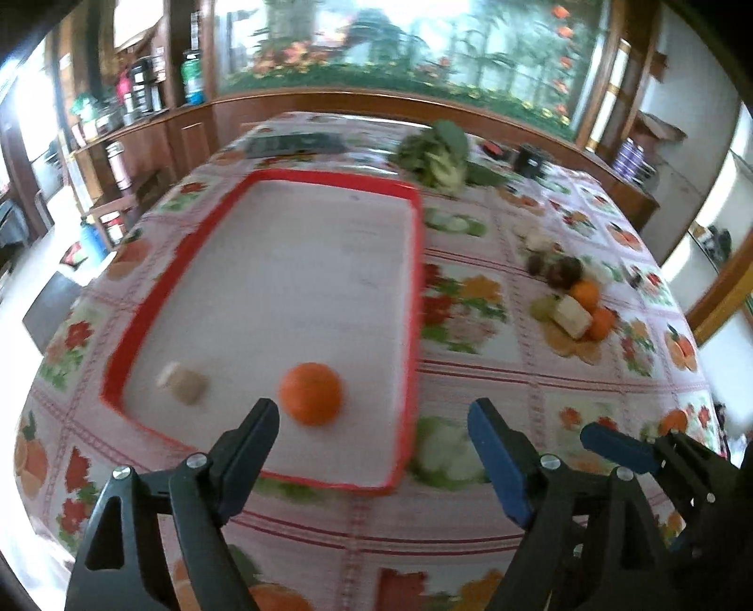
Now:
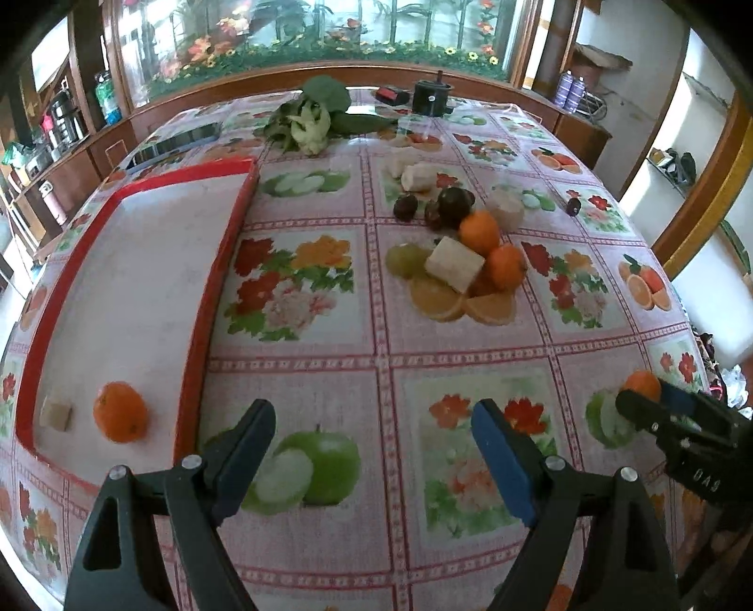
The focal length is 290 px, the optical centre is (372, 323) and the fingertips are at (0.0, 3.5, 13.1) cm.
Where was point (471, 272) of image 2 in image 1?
[583, 325]
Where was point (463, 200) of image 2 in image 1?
[581, 271]
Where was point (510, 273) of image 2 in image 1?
[602, 329]
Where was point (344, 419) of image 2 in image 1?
[512, 416]
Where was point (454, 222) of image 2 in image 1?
[568, 284]
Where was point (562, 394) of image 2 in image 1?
[626, 418]
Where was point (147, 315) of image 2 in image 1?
[320, 305]
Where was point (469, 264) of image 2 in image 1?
[583, 319]
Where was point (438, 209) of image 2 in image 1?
[560, 273]
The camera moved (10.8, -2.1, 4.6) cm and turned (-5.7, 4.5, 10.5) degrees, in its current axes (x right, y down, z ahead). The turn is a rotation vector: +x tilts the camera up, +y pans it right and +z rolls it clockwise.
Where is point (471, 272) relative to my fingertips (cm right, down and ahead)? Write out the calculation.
Match in image 1: (583, 325)
Lens distortion: too large to triangulate
Depth by eye: about 17.9 cm
Right of the camera: about 6.5 cm
Down from the camera: about -3.3 cm
From the fingertips = (right, down, depth) - fingertips = (6.5, -3.3, 17.9) - (0.0, 3.5, 13.1) = (6.5, -6.8, 4.8) cm
Would closing now pinch that exact spot? no
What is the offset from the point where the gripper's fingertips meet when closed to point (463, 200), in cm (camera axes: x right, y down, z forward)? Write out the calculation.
Match in image 1: (581, 271)
Lens distortion: too large to triangulate
Depth by eye: about 19.5 cm
Right of the camera: about 6.8 cm
Down from the camera: about -9.2 cm
From the fingertips = (right, down, depth) - fingertips = (6.8, -9.2, 19.5) - (0.0, 3.5, 13.1) = (6.8, -12.7, 6.4) cm
Would closing now pinch that exact spot? no
